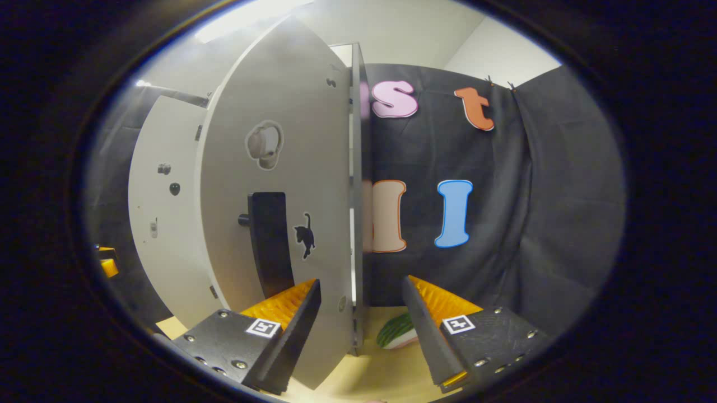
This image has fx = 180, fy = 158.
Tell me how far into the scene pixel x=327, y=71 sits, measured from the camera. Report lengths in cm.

21.3

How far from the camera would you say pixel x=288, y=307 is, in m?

0.088

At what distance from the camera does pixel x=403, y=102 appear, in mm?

611

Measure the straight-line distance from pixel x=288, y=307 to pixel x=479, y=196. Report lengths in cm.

77.6

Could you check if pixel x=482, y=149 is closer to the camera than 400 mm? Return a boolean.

False

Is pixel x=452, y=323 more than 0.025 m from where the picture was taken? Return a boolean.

True

